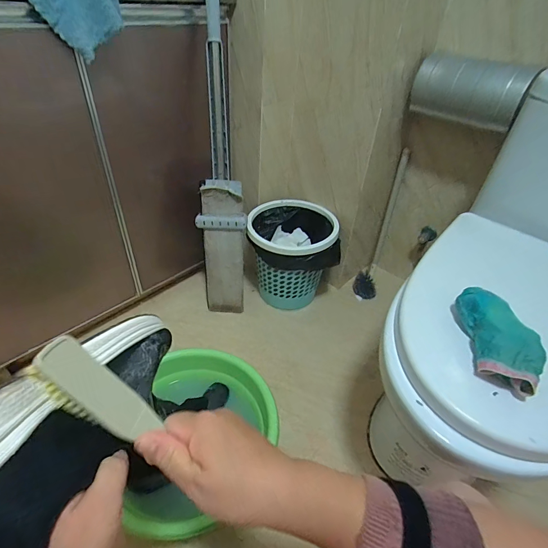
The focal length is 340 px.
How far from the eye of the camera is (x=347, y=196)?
3.219 feet

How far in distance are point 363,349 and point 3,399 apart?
0.916m

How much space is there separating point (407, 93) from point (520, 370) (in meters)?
0.709

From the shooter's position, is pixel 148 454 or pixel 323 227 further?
pixel 323 227

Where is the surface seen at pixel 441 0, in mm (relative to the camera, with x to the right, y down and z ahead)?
(382, -625, 785)

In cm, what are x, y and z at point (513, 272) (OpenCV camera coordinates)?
(53.8, -0.4, 77.3)

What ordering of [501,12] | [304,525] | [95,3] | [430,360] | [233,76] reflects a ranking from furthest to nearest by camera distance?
[430,360] → [233,76] → [501,12] → [95,3] → [304,525]

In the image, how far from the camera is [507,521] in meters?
0.270

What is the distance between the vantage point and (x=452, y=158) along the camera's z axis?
89.8cm

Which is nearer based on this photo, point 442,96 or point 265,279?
point 442,96

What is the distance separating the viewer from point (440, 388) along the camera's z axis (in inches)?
46.55

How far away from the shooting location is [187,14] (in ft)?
2.590

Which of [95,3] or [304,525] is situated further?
[95,3]

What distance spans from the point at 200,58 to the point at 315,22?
29.3cm

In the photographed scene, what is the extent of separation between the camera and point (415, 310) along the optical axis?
1009 millimetres

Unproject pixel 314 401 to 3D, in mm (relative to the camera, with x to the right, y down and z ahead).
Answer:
(100, 313, 844)

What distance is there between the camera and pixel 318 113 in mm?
932

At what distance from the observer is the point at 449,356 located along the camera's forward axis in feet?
3.409

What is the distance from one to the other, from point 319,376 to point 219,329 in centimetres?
31.5

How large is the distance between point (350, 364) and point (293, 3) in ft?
3.036

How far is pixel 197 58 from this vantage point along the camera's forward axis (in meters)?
0.857

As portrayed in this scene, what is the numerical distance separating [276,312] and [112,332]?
74.6 centimetres

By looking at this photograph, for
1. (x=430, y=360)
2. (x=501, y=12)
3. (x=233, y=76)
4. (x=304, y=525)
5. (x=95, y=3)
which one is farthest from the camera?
(x=430, y=360)
